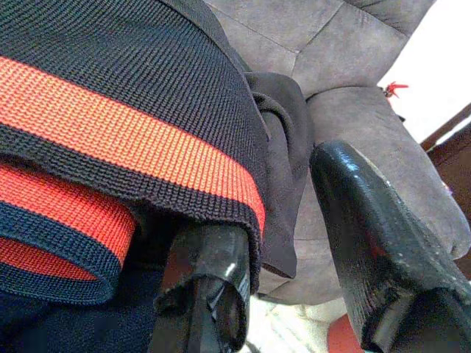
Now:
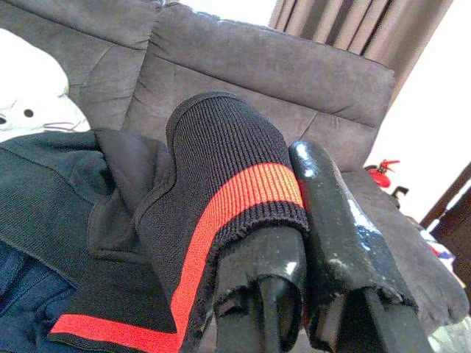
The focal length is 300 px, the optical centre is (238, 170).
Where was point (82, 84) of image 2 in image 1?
out of view
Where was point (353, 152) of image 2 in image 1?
[374, 62]
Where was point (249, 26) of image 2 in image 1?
out of view
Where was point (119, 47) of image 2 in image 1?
out of view
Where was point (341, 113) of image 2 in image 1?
[371, 9]
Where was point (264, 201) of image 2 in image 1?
moved
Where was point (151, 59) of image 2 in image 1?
out of view
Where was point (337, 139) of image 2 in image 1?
[360, 42]
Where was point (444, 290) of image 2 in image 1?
[455, 227]
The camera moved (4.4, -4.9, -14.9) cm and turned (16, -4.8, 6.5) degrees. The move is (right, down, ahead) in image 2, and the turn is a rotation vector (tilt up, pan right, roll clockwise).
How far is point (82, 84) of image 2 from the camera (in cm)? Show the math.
Match in image 1: out of view, so can't triangulate
Estimated depth: about 90.7 cm
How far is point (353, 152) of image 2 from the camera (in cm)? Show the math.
Match in image 1: (374, 62)
Lens distortion: small
Without the rotation = (374, 62) rotated by (-16, 4.8, -6.5) degrees = (387, 132)
Shift in x = 387 - 353 = 34 px
Pixels from centre = 387 - 238 = 149 px
Depth = (focal length * move right - pixels from centre * move ahead) / shift = (300 * 4.4 - 149 * (-14.9)) / 34 = (1320 - (-2220.1)) / 34 = 3540.1 / 34 = 104.1 cm
